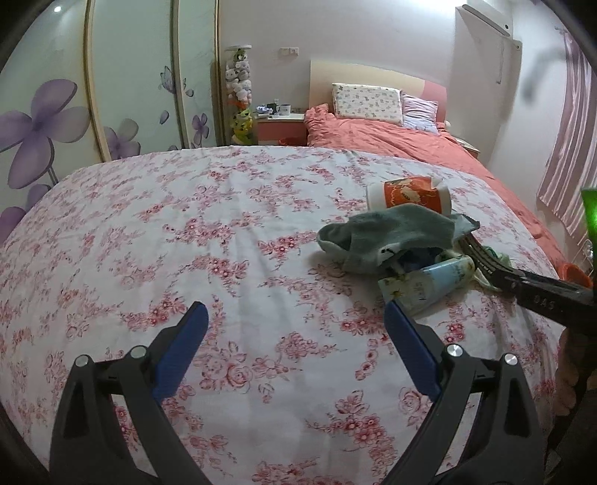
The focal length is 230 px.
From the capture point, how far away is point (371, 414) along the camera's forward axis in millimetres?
108

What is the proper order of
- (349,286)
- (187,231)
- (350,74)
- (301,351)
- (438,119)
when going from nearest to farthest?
(301,351) < (349,286) < (187,231) < (350,74) < (438,119)

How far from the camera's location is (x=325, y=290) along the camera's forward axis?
7.07 inches

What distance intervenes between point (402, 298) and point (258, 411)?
0.422ft

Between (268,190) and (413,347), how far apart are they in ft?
0.84

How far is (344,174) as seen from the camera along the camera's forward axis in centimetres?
33.6

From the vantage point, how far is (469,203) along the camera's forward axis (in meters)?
0.31

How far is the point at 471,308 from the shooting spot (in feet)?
0.53

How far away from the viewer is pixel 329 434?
99mm

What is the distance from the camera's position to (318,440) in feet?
0.32

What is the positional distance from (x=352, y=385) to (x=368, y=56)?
98.42 inches

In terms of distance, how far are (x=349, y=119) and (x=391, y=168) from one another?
1629 millimetres

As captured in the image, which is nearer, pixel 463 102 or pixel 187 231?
pixel 187 231

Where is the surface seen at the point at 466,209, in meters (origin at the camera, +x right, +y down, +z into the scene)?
(0.271, -0.056, 0.292)

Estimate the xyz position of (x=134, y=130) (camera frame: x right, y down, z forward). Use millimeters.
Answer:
(-820, -570, 826)

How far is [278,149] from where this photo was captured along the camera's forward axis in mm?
410

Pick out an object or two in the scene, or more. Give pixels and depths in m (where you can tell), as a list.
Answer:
- grey-green sock [388, 231]: 0.170 m
- pink curtain [567, 168]
- nightstand [280, 127]: 1.819 m

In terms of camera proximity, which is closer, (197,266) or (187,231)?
(197,266)
